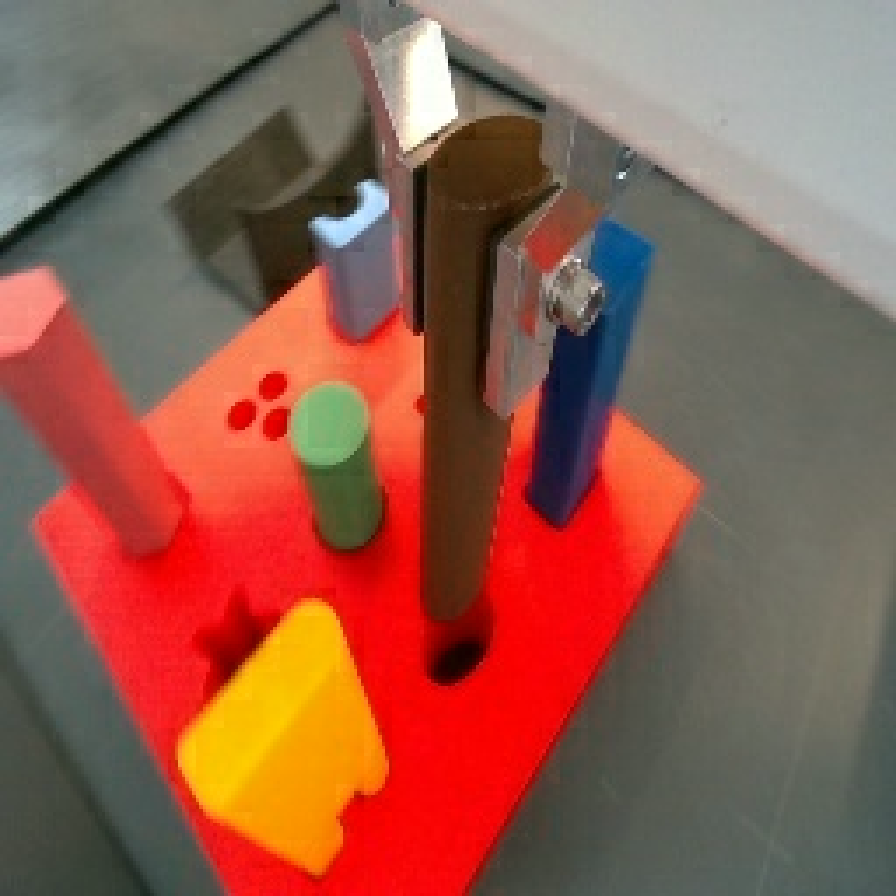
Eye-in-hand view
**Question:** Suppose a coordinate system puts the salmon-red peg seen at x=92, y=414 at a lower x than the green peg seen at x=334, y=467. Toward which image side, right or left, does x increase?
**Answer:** right

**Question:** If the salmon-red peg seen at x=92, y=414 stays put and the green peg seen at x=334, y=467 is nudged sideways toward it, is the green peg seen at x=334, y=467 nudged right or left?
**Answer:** left

